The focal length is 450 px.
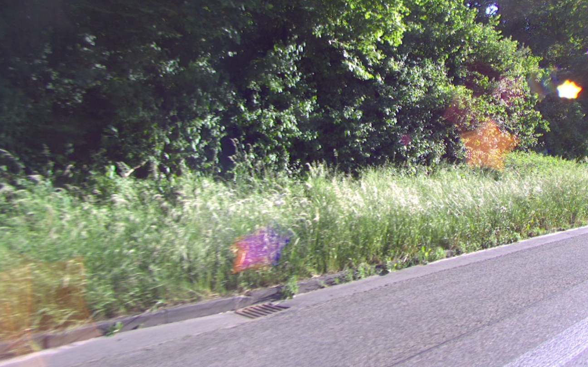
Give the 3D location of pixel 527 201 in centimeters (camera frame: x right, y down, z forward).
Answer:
(559, 43, 1031)

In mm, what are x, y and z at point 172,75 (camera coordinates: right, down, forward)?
(-2331, -2021, 8898)

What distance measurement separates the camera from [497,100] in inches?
617

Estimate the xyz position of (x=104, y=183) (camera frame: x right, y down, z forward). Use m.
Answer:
(-3.07, -0.01, 7.71)

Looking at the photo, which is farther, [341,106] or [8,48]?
[341,106]

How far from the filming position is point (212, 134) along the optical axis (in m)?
9.02

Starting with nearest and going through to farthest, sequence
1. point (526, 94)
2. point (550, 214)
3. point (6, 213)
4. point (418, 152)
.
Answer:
1. point (6, 213)
2. point (550, 214)
3. point (418, 152)
4. point (526, 94)

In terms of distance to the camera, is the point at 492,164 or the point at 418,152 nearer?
the point at 418,152

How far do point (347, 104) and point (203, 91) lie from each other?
13.3ft

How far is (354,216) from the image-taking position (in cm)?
673

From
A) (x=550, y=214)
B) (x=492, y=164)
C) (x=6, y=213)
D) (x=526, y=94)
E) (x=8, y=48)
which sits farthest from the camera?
(x=526, y=94)

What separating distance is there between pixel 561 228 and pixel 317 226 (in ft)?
24.0

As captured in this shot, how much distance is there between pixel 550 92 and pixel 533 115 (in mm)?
2465

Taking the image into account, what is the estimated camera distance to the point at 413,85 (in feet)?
38.7

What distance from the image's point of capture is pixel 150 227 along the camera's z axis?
670 centimetres

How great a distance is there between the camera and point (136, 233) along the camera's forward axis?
19.3 ft

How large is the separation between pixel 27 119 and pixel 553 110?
66.1 ft

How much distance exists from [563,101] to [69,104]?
20.6m

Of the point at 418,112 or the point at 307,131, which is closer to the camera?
the point at 307,131

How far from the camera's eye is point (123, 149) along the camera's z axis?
8500mm

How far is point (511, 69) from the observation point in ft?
53.5

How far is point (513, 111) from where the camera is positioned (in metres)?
16.2

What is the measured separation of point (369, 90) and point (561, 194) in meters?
5.74
